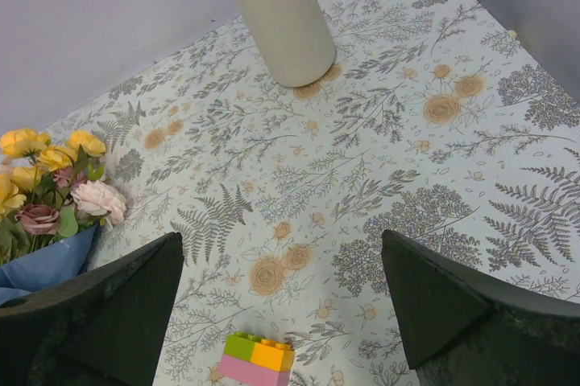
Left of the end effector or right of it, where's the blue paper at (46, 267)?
Left
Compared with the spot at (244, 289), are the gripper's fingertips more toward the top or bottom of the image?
Top
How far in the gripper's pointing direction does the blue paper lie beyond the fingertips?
13.4 cm
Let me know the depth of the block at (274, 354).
33.1 cm
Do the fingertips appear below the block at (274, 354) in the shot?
No
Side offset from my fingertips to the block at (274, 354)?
Left 0.8 cm
